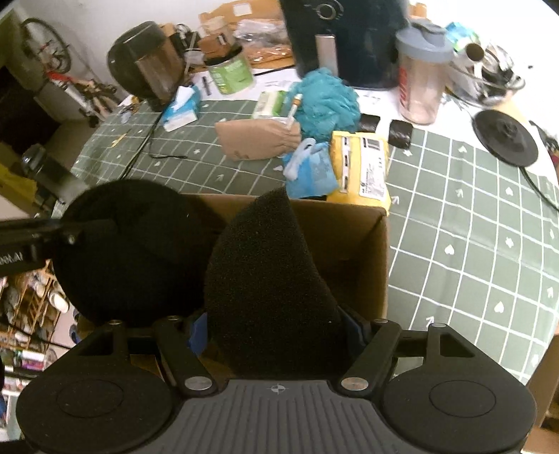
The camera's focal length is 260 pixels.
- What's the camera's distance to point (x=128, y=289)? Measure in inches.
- Depth: 6 in.
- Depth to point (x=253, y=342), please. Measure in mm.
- 114 mm, roughly.
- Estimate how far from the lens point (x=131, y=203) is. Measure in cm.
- It's 17 cm away.
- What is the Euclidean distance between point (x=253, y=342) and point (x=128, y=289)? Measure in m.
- Just about 0.10 m.
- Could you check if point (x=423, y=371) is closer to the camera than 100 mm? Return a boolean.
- true
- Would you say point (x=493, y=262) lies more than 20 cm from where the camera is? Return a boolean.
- true
